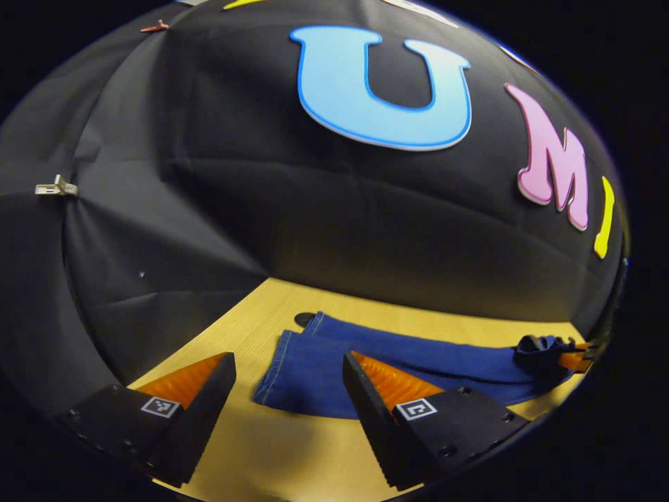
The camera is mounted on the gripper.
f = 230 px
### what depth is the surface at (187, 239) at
The surface at (187, 239) lies at roughly 422 mm from the camera.

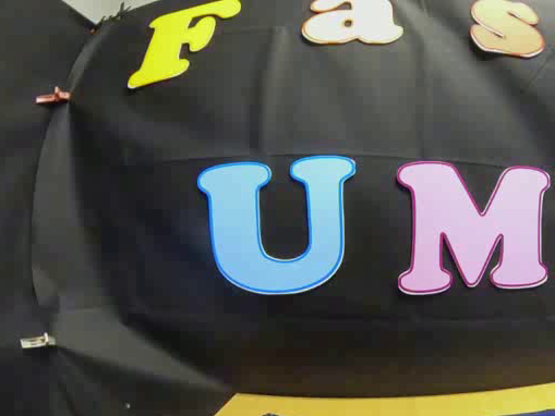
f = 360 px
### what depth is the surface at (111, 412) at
The surface at (111, 412) lies at roughly 728 mm from the camera.

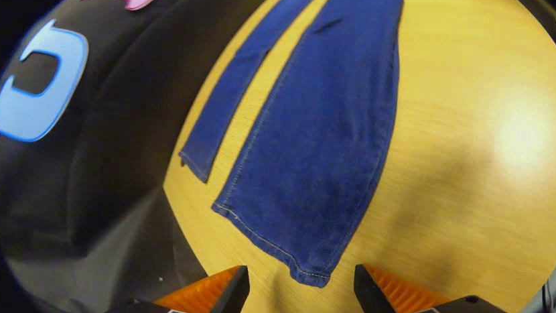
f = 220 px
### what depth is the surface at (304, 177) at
The surface at (304, 177) lies at roughly 202 mm from the camera.

